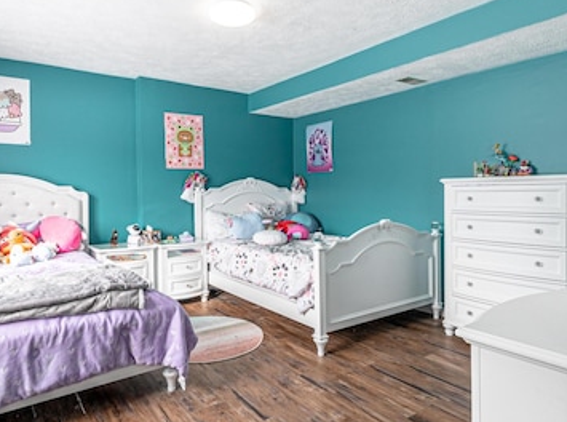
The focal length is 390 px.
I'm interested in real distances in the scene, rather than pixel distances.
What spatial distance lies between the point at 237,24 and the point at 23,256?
226 cm

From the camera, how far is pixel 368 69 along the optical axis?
3557 millimetres

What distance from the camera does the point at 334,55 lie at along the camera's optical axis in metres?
3.71

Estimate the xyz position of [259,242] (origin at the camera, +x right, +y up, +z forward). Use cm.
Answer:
(-28, -30, 386)

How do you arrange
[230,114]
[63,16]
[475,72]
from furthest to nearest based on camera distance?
[230,114]
[475,72]
[63,16]

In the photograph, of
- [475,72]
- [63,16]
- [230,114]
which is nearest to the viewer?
[63,16]

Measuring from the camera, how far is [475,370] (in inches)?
36.1

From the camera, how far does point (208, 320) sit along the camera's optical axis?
344 cm

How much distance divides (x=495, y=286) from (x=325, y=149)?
96.8 inches

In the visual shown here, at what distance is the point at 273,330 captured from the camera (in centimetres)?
336

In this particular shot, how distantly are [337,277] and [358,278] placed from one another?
247mm

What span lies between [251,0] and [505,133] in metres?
2.38

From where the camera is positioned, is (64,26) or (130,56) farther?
(130,56)

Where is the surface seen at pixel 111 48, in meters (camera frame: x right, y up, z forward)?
(-1.49, 1.38, 3.11)

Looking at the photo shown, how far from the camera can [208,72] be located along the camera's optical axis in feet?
13.0

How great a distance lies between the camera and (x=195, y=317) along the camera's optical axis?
3528 millimetres

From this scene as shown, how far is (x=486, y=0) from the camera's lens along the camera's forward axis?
9.23 ft

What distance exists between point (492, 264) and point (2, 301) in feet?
10.7

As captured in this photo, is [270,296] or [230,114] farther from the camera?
[230,114]

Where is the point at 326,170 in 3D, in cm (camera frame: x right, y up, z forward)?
(46, 51, 507)

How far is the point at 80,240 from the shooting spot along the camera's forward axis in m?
3.26

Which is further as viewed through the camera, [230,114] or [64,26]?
[230,114]

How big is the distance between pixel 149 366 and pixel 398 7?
2782 mm
